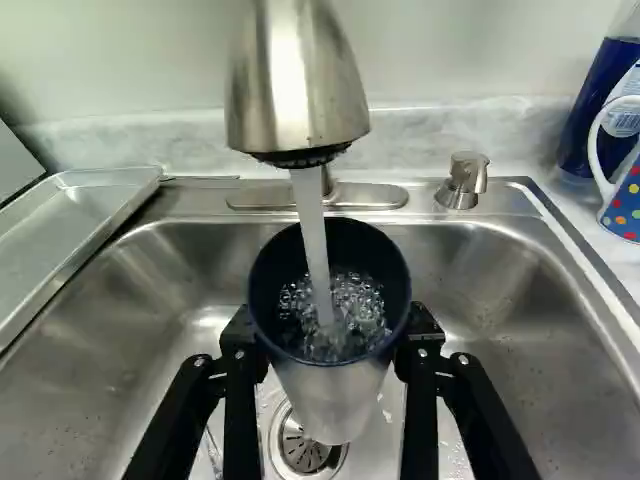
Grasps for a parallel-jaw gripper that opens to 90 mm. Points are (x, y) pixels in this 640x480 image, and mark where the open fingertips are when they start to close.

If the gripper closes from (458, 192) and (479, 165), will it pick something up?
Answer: Yes

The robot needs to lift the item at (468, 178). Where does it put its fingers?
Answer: [[429, 173], [499, 182]]

